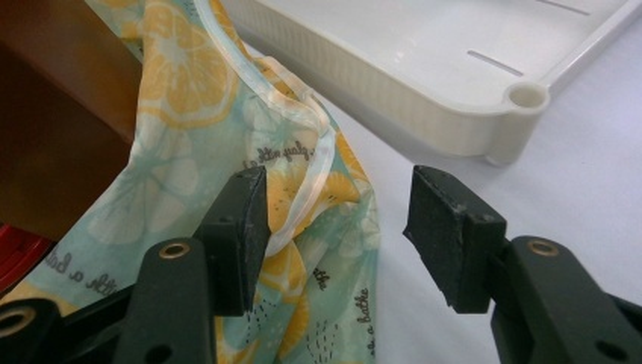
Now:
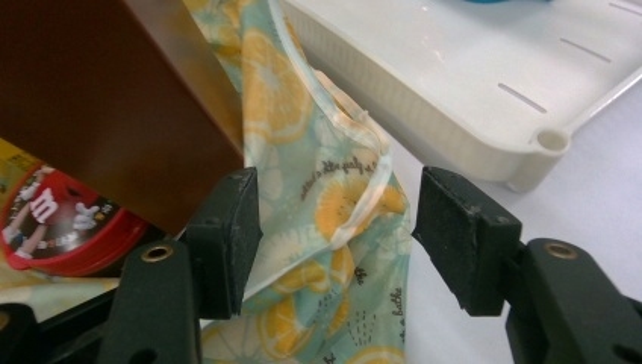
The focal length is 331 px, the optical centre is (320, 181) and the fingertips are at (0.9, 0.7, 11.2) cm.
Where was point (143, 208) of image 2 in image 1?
[21, 216]
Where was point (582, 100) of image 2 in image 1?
[558, 55]
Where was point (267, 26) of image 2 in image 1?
[181, 0]
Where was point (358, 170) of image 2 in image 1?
[303, 156]
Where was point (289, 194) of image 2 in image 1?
[210, 188]
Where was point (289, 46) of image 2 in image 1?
[209, 20]
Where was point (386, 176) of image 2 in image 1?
[328, 162]
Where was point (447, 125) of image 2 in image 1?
[409, 96]
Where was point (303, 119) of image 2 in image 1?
[226, 99]
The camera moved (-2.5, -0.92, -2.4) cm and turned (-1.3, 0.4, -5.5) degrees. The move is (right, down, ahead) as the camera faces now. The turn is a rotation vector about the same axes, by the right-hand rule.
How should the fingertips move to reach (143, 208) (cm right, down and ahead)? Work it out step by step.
Same point in image 1: (21, 216)
Lens distortion: small
Corrected for the turn = (21, 216) rotated by (1.3, -0.4, 5.5) degrees = (15, 180)
Shift in x = 15 − 143 = -128 px
Pixels from centre = 15 − 320 = -305 px
Depth = (focal length × move right − pixels from centre × move ahead) ÷ shift = (331 × (-2.5) − (-305) × (-2.4)) ÷ (-128) = (-827.5 − 732) ÷ (-128) = -1559.5 ÷ (-128) = 12.2 cm
Right of the camera = (x − centre x) × depth ÷ focal length = (143 − 320) × 12.2 ÷ 331 = -6.5 cm
Down from the camera = (y − centre y) × depth ÷ focal length = (208 − 181) × 12.2 ÷ 331 = 1.0 cm
From the fingertips = (right, down, depth) − fingertips = (-6.5, 1.0, 12.2) − (0.9, 0.7, 11.2) = (-7.4, 0.3, 1.0) cm
Between the fingers? no
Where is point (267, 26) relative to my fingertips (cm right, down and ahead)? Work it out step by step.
Same point in image 1: (181, 0)
Lens distortion: small
Corrected for the turn = (181, 0) rotated by (1.3, -0.4, 5.5) degrees = (195, -23)
Shift in x = 195 − 267 = -72 px
Pixels from centre = 195 − 320 = -125 px
Depth = (focal length × move right − pixels from centre × move ahead) ÷ shift = (331 × (-2.5) − (-125) × (-2.4)) ÷ (-72) = (-827.5 − 300) ÷ (-72) = -1127.5 ÷ (-72) = 15.7 cm
Right of the camera = (x − centre x) × depth ÷ focal length = (267 − 320) × 15.7 ÷ 331 = -2.5 cm
Down from the camera = (y − centre y) × depth ÷ focal length = (26 − 181) × 15.7 ÷ 331 = -7.4 cm
From the fingertips = (right, down, depth) − fingertips = (-2.5, -7.4, 15.7) − (0.9, 0.7, 11.2) = (-3.4, -8.1, 4.5) cm
Between the fingers? no
